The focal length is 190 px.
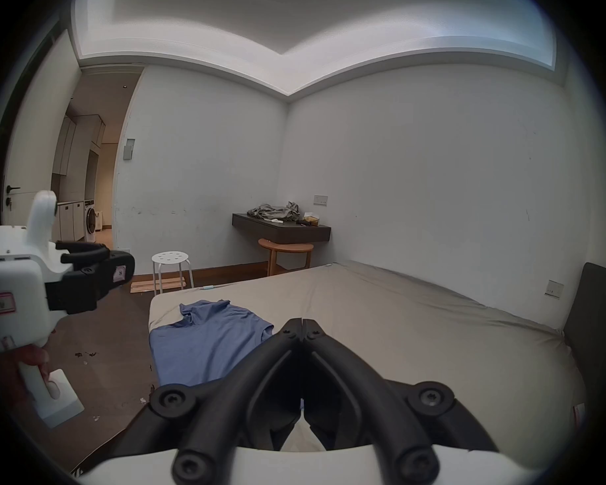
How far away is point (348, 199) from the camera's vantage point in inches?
64.37

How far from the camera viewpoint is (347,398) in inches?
2.00

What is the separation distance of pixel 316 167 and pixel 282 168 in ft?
1.93

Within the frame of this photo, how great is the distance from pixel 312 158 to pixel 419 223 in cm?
128.3

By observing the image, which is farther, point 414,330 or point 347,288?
point 347,288

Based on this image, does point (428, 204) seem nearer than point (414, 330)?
No

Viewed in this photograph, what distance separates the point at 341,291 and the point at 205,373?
781 mm

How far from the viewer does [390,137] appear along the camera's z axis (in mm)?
1284

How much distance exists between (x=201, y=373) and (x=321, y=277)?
0.90m

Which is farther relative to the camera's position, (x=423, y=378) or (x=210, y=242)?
(x=210, y=242)

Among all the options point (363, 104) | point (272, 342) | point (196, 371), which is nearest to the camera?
point (272, 342)

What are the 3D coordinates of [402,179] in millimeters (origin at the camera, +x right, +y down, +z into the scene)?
(761, -476, 1258)

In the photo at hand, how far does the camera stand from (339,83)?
1539mm

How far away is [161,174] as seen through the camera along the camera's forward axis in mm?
1408

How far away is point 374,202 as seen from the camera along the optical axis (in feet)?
4.76

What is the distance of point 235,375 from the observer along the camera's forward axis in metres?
0.06

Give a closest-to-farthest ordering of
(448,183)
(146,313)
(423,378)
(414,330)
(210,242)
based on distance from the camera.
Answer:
(423,378), (414,330), (448,183), (146,313), (210,242)

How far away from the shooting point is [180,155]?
148.7 centimetres

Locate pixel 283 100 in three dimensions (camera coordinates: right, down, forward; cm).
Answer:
(-26.1, -192.1, 207.2)

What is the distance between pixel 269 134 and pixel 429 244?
2.13m

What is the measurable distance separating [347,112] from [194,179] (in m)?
1.68

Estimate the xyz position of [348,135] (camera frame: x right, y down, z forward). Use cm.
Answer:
(43.1, -100.6, 156.8)

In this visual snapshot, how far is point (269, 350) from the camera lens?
2.95 inches
